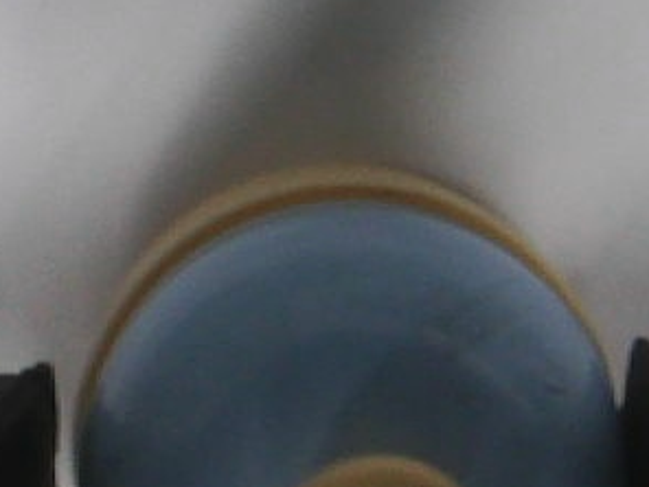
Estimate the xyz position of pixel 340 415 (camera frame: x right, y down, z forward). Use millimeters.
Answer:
(1, 15, 95)

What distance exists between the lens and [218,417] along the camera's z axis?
96 mm

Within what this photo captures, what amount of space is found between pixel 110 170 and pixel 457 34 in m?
0.05

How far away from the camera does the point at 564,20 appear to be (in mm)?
135

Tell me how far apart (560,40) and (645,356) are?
0.140 feet

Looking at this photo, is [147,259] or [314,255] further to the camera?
[147,259]

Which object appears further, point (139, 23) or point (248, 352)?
point (139, 23)

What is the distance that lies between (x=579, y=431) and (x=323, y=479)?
2.6cm

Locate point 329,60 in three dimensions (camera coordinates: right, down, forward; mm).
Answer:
(1, -23, 134)

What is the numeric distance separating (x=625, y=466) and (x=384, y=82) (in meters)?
0.06

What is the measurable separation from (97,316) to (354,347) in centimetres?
5.4

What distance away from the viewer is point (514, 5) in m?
0.13

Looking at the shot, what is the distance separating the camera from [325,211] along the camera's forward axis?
0.11 m

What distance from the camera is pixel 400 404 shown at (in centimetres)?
9.5

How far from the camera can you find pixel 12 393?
0.11 m

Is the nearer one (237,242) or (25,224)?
(237,242)

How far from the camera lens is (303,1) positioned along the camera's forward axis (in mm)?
133

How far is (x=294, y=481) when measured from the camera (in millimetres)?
94

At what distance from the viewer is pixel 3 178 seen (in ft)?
0.44

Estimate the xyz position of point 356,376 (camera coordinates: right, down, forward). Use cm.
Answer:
(0.3, 1.2, 9.5)

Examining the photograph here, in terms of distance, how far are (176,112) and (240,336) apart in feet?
0.15
